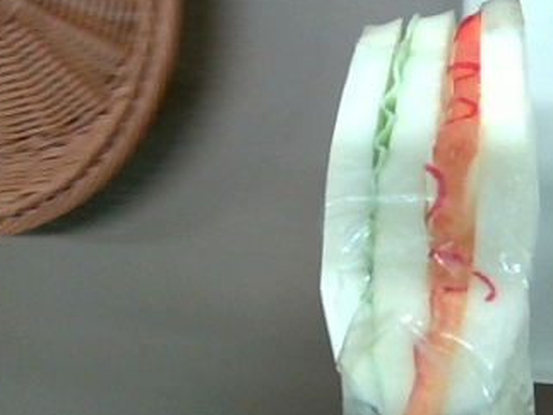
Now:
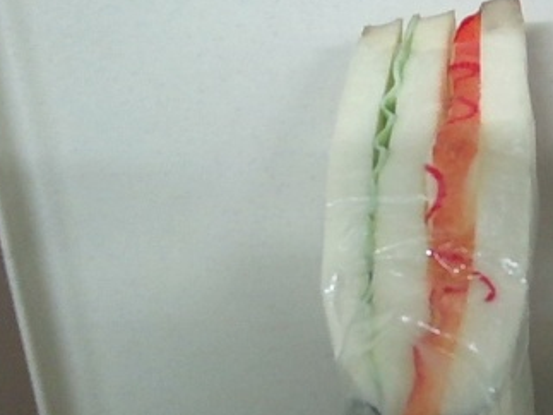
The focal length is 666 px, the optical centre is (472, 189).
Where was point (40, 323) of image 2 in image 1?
hidden
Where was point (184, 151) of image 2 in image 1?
out of view
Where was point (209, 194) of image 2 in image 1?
out of view
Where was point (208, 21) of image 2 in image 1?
out of view
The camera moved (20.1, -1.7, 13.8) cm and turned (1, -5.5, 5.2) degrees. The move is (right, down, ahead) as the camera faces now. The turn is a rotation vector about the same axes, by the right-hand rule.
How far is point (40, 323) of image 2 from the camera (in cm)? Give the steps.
Same point in image 1: hidden, so can't triangulate
Depth by eye ≈ 26.4 cm
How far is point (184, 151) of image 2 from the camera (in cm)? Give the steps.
Same point in image 1: out of view, so can't triangulate
Depth by eye ≈ 24.1 cm
